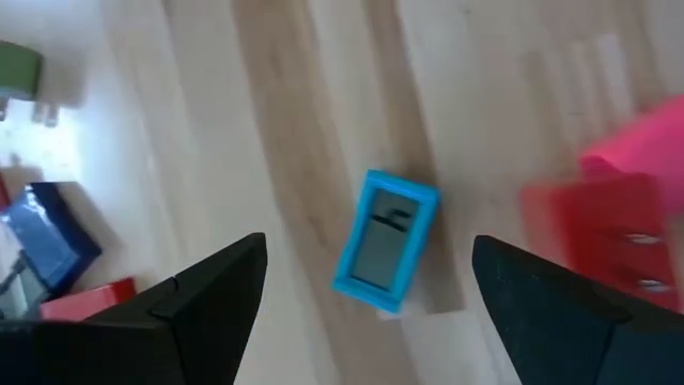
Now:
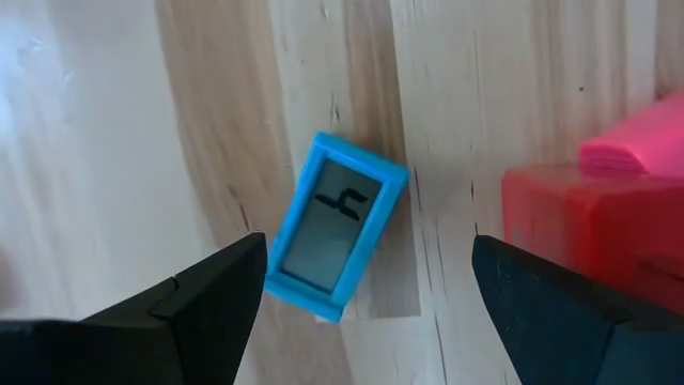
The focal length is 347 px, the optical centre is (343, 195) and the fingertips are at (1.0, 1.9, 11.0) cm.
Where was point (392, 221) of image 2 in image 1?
[431, 231]
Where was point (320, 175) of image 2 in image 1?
[373, 201]
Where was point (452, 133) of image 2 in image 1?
[473, 159]
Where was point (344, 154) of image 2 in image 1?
[389, 184]
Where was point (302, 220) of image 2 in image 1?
[364, 236]
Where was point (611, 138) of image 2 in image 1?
[596, 149]
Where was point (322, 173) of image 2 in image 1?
[374, 199]
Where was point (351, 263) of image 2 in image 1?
[402, 266]
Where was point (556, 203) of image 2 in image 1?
[550, 203]
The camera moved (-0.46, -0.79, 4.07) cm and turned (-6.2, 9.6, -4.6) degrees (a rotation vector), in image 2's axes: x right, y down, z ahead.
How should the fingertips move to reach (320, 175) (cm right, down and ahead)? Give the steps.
Same point in image 1: (373, 201)
Lens distortion: small
Corrected for the turn = (373, 201) rotated by (6.2, -9.6, 4.6) degrees = (316, 163)
Disparity in y = 163 - 175 = -12 px
Pixels from centre = 163 - 195 = -32 px
Depth = (focal length * move down - pixels from centre * move ahead) / disparity = (347 * (-0.79) - (-32) * 4.07) / (-12) = (-274.13 - (-130.24)) / (-12) = -143.89 / (-12) = 12.0 cm
Right of the camera = (x - centre x) * depth / focal length = (320 - 343) * 12.0 / 347 = -0.8 cm
Down from the camera = (y - centre y) * depth / focal length = (175 - 195) * 12.0 / 347 = -0.7 cm
Offset = (right, down, depth) - fingertips = (-0.8, -0.7, 12.0) - (1.0, 1.9, 11.0) = (-1.8, -2.6, 1.0) cm
Between the fingers? no
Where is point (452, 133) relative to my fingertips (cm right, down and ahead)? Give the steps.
Same point in image 1: (473, 159)
Lens distortion: small
Corrected for the turn = (473, 159) rotated by (6.2, -9.6, 4.6) degrees = (415, 131)
Disparity in x = 415 - 452 = -37 px
Pixels from centre = 415 - 343 = 72 px
Depth = (focal length * move right - pixels from centre * move ahead) / disparity = (347 * (-0.46) - 72 * 4.07) / (-37) = (-159.62 - 293.04) / (-37) = -452.66 / (-37) = 12.2 cm
Right of the camera = (x - centre x) * depth / focal length = (452 - 343) * 12.2 / 347 = 3.8 cm
Down from the camera = (y - centre y) * depth / focal length = (133 - 195) * 12.2 / 347 = -2.2 cm
Offset = (right, down, depth) - fingertips = (3.8, -2.2, 12.2) - (1.0, 1.9, 11.0) = (2.8, -4.1, 1.2) cm
Between the fingers? no
